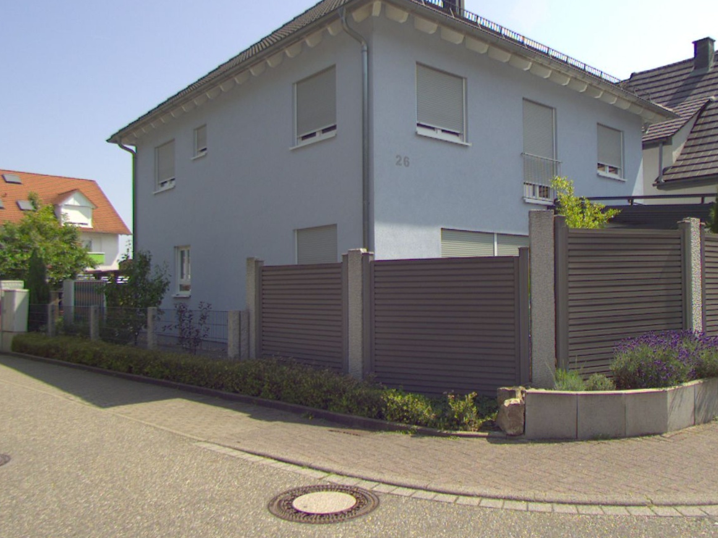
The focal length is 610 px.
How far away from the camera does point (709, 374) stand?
6.25 meters

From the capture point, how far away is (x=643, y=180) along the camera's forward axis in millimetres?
16754

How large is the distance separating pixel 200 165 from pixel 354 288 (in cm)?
918

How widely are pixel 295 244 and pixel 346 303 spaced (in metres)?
4.77

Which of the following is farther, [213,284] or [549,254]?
[213,284]

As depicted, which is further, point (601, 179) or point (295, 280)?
point (601, 179)

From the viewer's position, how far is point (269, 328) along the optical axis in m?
9.07

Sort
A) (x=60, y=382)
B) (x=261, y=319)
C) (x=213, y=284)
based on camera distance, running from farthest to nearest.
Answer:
(x=213, y=284) → (x=60, y=382) → (x=261, y=319)

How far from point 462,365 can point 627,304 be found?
1996 millimetres

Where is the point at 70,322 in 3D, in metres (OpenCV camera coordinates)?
(-7.32, 1.32, 15.82)

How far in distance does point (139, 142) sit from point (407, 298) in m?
14.1

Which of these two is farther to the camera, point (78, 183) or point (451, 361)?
point (78, 183)

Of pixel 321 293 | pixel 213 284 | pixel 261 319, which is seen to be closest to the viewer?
pixel 321 293

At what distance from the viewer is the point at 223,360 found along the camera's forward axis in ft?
29.4

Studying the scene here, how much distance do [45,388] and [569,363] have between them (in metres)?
7.66

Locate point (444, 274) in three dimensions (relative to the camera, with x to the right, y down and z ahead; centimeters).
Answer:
(100, 7, 711)

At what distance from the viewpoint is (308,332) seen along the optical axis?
844cm

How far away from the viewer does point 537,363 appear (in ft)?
21.5

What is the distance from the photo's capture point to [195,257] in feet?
51.6

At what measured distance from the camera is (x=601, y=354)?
22.1 ft

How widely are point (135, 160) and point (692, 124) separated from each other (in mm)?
18269

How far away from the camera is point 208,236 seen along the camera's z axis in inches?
597

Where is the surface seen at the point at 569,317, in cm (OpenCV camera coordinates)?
(229, 51, 659)
